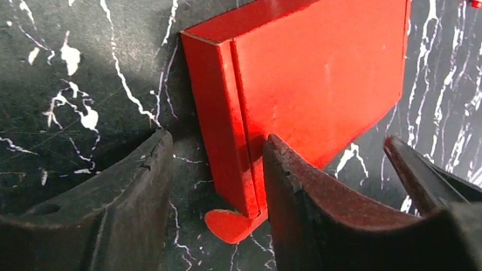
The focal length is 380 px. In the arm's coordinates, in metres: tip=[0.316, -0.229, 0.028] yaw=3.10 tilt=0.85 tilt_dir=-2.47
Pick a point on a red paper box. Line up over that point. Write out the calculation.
Red paper box: at (296, 59)
Going straight down, the gripper lands at: (215, 134)
Offset right in the picture ≈ 0.031 m
Offset up in the picture ≈ 0.028 m
Picture right, in the arm's axes = (cos(yaw), sin(yaw)) = (cos(3.10), sin(3.10)) = (-0.999, 0.042)
Picture up, in the arm's axes = (-sin(yaw), cos(yaw)) = (-0.042, -0.999)
Move = offset right · picture right + offset up · picture up = 0.031 · (-0.999, 0.042) + 0.028 · (-0.042, -0.999) = (-0.032, -0.027) m
Goal = tip + move = (0.316, -0.229) + (-0.032, -0.027) = (0.284, -0.256) m
Length of the move = √((-0.032)² + (-0.027)²) = 0.042 m
Lined up before moving (within 0.02 m)? 0.042 ≥ 0.02, so no
